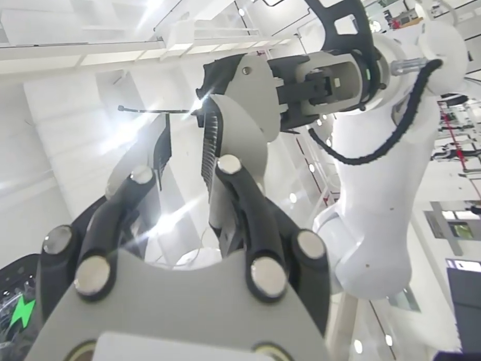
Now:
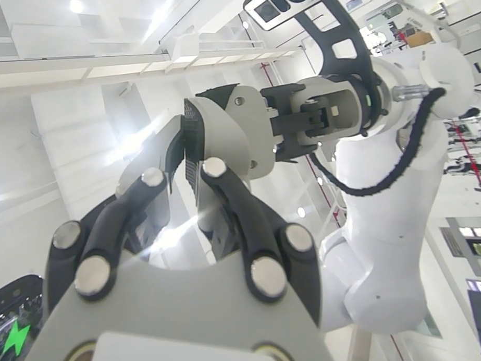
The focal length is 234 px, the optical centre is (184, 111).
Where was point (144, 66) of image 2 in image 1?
[139, 54]
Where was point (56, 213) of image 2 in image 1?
[52, 200]
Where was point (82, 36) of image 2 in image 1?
[75, 22]
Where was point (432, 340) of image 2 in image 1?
[411, 314]
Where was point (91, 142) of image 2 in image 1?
[86, 131]
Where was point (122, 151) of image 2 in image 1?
[118, 139]
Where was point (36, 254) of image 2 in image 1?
[36, 238]
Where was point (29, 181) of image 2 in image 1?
[24, 169]
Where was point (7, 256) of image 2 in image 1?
[5, 243]
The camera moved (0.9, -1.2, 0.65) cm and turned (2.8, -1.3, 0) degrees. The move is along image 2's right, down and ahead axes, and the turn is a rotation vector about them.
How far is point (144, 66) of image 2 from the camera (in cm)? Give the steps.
Match in image 1: (139, 54)
Lens distortion: small
Without the rotation = (139, 54) rotated by (-2.8, 1.3, 0) degrees = (145, 66)
Disparity in x = 145 − 144 = 1 px, too small to triangulate
Estimated depth ≈ 609.1 cm
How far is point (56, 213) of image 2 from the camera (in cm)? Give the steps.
Match in image 1: (52, 200)
Lens distortion: small
Without the rotation = (52, 200) rotated by (-2.8, 1.3, 0) degrees = (56, 212)
Disparity in y = 212 − 213 = -1 px, too small to triangulate
Estimated depth ≈ 431.9 cm
